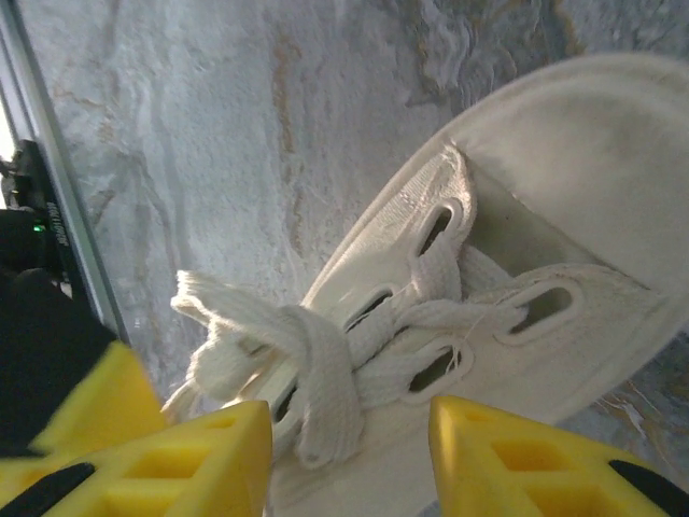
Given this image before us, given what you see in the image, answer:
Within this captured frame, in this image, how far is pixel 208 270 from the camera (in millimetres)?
256

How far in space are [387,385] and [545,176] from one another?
0.07m

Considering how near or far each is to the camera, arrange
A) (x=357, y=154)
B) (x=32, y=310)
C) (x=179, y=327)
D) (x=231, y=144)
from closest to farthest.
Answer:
(x=32, y=310) < (x=357, y=154) < (x=231, y=144) < (x=179, y=327)

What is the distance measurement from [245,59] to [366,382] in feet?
0.66

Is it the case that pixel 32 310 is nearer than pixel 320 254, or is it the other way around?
pixel 32 310

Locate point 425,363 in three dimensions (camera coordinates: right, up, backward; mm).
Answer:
(21, -28, -113)

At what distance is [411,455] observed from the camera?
114mm

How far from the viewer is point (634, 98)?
98mm

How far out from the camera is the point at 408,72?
0.605 feet

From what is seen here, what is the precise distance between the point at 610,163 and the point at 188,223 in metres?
0.23

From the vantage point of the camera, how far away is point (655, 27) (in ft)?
0.45

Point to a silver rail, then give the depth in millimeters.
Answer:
(67, 187), 354 millimeters

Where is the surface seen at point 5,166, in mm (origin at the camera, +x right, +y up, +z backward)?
(-331, 90, -405)

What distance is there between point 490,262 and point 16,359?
0.406ft

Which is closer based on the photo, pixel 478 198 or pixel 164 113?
pixel 478 198

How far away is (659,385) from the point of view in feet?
0.45

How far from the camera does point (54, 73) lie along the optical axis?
0.37m

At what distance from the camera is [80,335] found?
0.11 meters
